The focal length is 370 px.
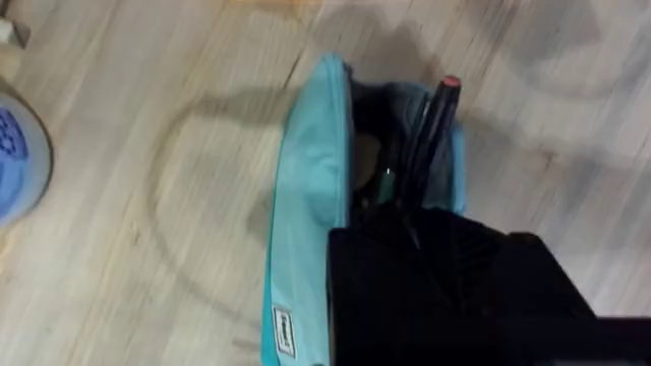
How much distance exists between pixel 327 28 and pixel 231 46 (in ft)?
0.238

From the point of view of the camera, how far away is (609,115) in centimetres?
28.8

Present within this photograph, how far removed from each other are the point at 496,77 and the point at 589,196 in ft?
0.393

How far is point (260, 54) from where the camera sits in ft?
0.910

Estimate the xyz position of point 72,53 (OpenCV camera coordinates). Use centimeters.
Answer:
(-18.5, -9.9, 27.3)

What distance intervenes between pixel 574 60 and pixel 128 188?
355mm

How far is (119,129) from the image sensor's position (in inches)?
10.94

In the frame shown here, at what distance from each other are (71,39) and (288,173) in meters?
0.198

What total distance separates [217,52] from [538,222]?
0.281 m

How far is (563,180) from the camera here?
29.1cm

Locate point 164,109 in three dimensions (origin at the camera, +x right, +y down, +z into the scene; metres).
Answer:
(-0.119, -0.058, 0.278)

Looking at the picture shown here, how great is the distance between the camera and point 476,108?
0.934 feet

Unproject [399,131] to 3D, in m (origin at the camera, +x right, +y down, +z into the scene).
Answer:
(0.049, -0.036, 0.239)

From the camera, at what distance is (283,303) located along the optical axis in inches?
9.38

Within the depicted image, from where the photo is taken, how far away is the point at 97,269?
285mm

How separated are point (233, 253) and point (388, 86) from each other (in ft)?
0.552

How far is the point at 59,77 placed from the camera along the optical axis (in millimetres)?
274

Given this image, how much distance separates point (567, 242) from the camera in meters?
0.295
